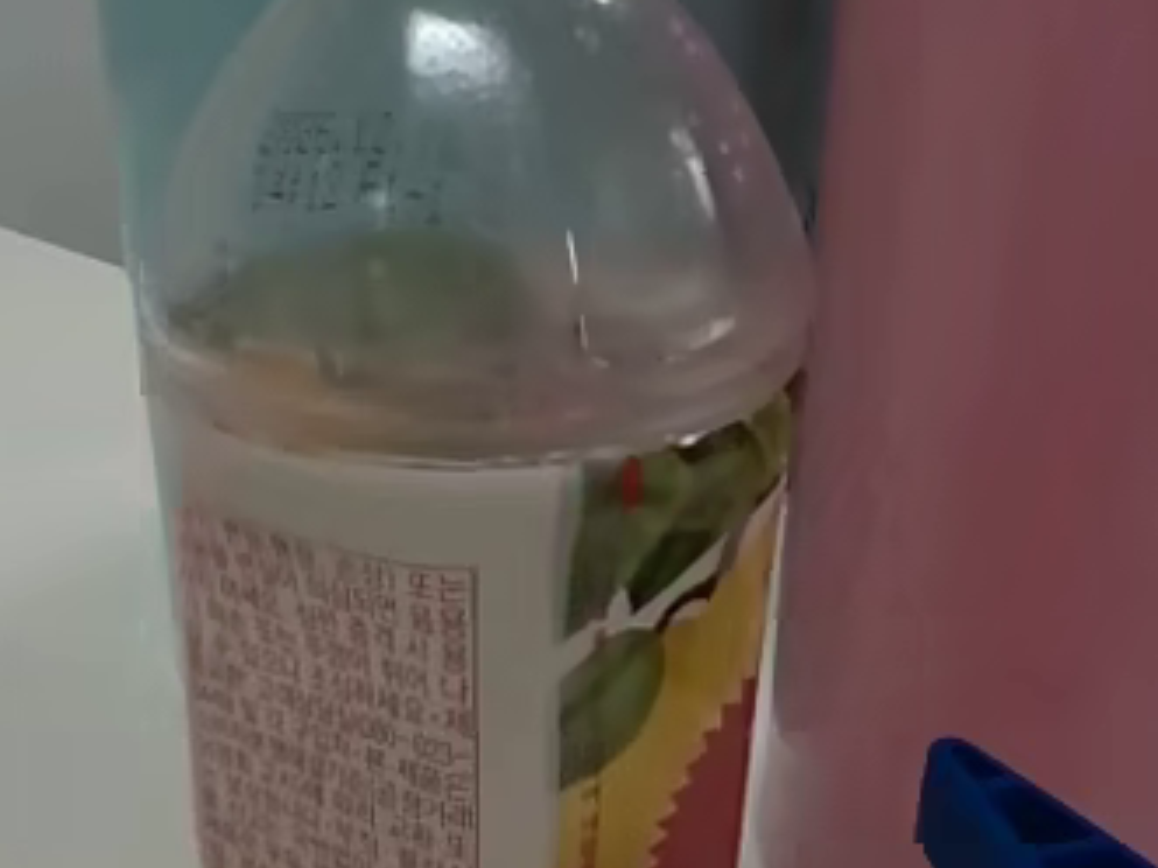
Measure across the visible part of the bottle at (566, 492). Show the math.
Actual size ≈ 6.0 cm
Endpoints: (164, 525), (785, 475)
Size in pixels = √((785 − 164)² + (525 − 475)²) = 623 px
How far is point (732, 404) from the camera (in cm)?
11.9
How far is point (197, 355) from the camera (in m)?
0.12
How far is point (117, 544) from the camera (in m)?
0.38
